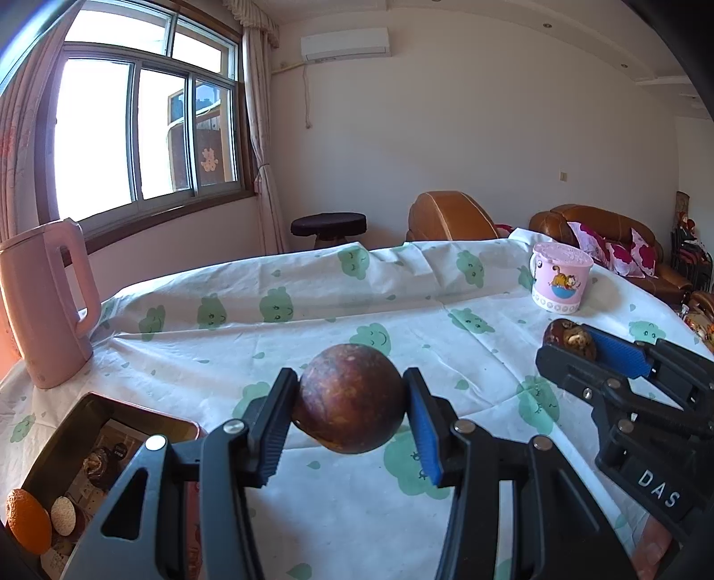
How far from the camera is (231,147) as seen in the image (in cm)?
179.9

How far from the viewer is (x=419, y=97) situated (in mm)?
1811

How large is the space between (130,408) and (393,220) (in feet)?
8.008

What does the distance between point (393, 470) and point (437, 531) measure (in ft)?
0.178

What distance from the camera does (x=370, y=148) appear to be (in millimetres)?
2104

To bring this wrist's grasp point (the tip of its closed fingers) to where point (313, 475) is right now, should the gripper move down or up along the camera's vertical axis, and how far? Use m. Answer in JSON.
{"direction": "down", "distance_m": 0.078}

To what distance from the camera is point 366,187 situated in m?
2.264

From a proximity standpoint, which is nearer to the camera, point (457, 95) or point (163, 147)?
point (163, 147)

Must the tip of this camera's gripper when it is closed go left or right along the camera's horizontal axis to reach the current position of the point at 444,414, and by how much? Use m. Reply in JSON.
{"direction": "right", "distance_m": 0.033}

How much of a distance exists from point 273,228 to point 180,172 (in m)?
0.954

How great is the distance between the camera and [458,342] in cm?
27.5

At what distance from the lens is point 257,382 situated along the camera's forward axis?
237 mm

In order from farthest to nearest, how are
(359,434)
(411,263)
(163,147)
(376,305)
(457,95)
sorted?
(457,95)
(163,147)
(411,263)
(376,305)
(359,434)

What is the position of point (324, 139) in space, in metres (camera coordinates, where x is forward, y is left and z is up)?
(2.109, 0.220, 1.475)

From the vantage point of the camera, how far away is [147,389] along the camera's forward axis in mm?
220

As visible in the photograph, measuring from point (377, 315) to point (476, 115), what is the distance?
2.485 m

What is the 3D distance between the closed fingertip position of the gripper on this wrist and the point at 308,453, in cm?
8.5

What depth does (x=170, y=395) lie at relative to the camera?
0.709 ft

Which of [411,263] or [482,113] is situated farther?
[482,113]

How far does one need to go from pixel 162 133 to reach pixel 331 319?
170.9 centimetres

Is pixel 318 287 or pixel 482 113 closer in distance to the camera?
pixel 318 287

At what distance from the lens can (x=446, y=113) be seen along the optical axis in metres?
1.843

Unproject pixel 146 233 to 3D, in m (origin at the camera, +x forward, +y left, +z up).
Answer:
(1.051, 1.011, 0.358)

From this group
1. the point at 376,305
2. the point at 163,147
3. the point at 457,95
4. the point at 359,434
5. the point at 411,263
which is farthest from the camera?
the point at 457,95

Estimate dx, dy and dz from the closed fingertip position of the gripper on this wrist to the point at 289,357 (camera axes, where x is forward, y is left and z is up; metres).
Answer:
(0.141, 0.061, -0.019)

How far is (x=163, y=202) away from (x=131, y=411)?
1.515m

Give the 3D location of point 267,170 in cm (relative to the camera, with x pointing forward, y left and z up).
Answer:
(201.0, 68.7, 112.9)
